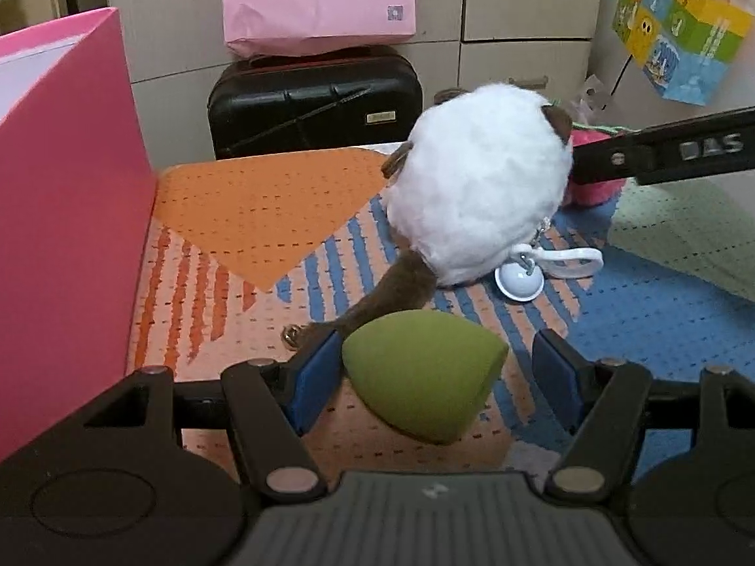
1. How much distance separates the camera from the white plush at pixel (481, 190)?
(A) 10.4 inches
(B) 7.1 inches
(B) 7.1 inches
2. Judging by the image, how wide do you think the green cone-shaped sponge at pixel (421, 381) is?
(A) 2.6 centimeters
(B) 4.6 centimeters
(B) 4.6 centimeters
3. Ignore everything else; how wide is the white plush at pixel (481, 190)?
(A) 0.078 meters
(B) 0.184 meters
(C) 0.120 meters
(A) 0.078 meters
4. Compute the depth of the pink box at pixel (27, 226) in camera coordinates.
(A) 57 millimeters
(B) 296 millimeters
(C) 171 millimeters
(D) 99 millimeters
(D) 99 millimeters
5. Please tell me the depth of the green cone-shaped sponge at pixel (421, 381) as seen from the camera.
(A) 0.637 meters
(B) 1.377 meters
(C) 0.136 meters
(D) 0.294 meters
(C) 0.136 meters
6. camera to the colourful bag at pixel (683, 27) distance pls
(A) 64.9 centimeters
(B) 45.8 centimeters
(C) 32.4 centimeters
(A) 64.9 centimeters
